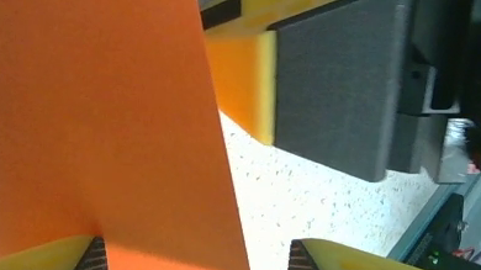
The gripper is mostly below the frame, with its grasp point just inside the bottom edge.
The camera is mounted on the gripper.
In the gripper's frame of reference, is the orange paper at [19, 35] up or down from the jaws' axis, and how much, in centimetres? up by 4.3 centimetres
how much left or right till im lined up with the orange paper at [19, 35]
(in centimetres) left by 3.1 centimetres
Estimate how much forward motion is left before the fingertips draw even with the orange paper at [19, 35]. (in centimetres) 0.9 centimetres
